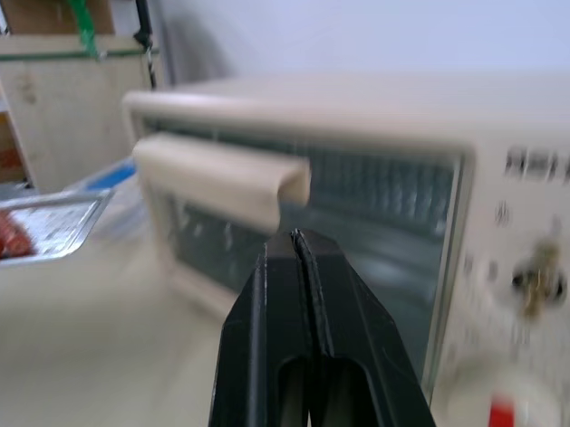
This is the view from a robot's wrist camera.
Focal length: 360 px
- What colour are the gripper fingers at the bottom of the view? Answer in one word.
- Black
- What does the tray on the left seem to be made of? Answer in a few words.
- Shiny silver metal
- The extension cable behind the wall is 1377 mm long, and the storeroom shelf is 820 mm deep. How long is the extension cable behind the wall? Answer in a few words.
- 1377 mm
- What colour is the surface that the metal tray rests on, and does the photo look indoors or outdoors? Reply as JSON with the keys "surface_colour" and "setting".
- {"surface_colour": "off-white", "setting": "indoors"}
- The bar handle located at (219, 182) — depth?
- About 19.1cm.
